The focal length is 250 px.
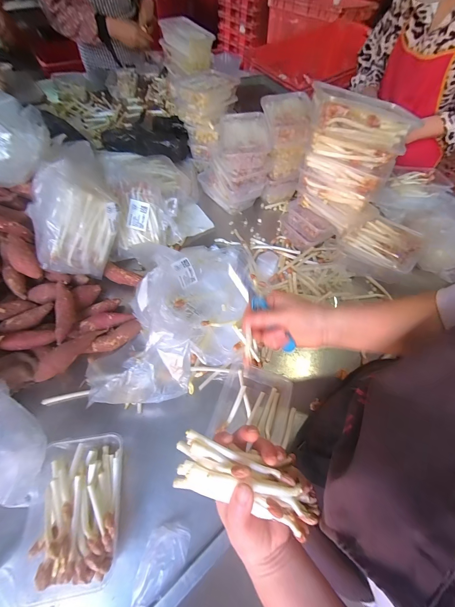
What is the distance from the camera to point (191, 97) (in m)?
0.636

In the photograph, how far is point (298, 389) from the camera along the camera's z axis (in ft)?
1.520

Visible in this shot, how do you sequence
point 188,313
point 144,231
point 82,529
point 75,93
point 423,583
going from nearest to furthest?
point 423,583 < point 82,529 < point 188,313 < point 144,231 < point 75,93

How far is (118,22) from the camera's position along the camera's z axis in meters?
1.036

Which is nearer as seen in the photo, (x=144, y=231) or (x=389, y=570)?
(x=389, y=570)

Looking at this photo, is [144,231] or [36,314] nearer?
[36,314]

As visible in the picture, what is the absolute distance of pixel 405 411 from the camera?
20.1 centimetres

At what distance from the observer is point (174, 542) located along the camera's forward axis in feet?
1.100

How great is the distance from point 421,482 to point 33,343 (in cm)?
54.2

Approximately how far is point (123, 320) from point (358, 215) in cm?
52.2

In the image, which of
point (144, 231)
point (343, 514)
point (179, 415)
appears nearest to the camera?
point (343, 514)

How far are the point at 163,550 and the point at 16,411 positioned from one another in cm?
26.4

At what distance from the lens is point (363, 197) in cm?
48.5

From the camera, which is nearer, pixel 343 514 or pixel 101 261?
pixel 343 514

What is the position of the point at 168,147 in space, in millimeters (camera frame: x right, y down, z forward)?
(-163, -429, 686)

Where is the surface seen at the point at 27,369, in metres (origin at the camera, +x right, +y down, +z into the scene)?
(-0.346, 0.115, 0.433)

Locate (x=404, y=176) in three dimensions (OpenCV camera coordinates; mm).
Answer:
(554, -397, 784)

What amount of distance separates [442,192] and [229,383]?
2.868 ft

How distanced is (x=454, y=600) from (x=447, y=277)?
2.310ft

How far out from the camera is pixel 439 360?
0.670 feet

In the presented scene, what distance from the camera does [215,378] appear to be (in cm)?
46.0

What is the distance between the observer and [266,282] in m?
0.561

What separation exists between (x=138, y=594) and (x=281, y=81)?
5.059 feet
